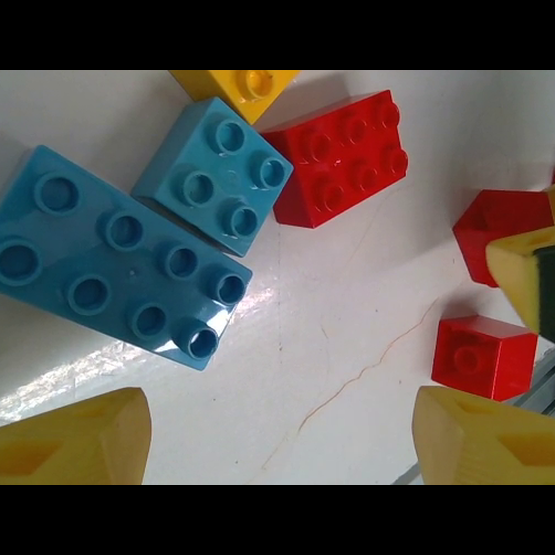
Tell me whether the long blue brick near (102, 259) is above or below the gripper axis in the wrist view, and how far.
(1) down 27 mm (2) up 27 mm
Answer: 2
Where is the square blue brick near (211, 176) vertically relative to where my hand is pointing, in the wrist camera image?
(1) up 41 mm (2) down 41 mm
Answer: 1
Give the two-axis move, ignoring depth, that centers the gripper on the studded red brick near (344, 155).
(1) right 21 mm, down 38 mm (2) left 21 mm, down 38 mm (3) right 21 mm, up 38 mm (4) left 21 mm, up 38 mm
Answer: 3
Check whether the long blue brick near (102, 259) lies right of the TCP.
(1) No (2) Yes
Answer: 1
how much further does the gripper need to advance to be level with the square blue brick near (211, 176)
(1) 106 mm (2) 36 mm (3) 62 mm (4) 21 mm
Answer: 2
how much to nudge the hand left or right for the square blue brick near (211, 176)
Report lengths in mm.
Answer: left 17 mm
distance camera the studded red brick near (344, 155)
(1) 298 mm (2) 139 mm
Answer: 2
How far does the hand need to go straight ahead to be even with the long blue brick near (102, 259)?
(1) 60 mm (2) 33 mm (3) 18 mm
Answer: 3
